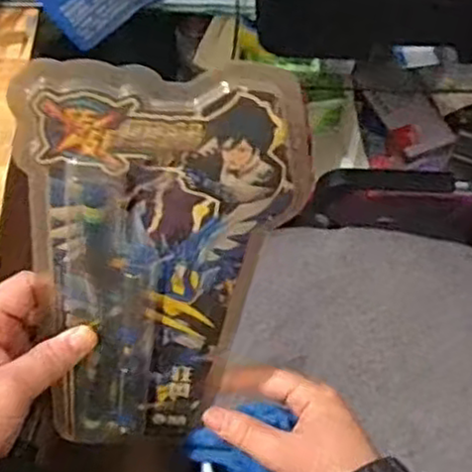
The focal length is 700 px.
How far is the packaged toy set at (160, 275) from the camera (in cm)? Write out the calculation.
Edge pixels: (96, 59), (96, 444)
Real span: about 21.8 cm
Span in the image = 444 - 59 = 385 px
Distance from the camera = focal length * real span / span in the image = 700 * 21.8 / 385 = 39.6 cm
